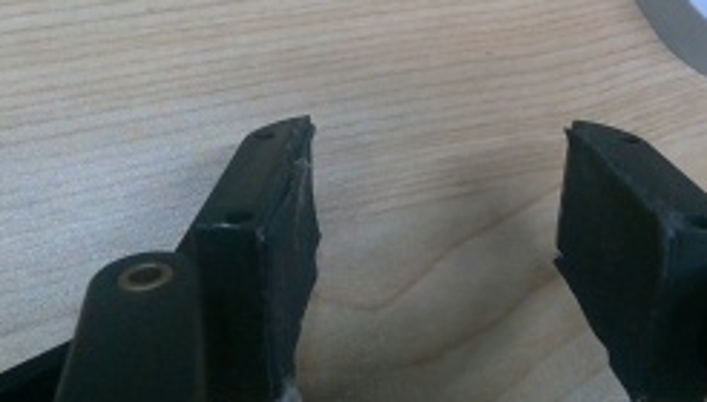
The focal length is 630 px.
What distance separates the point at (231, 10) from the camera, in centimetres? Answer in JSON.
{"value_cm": 13}
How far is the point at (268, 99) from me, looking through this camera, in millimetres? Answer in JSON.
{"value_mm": 120}
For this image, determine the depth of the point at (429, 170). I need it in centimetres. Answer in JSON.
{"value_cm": 12}
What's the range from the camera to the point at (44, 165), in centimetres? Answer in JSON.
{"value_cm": 11}
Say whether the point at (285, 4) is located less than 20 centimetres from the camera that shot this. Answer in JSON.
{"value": true}
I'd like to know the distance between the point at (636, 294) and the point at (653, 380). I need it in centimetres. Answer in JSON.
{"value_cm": 1}
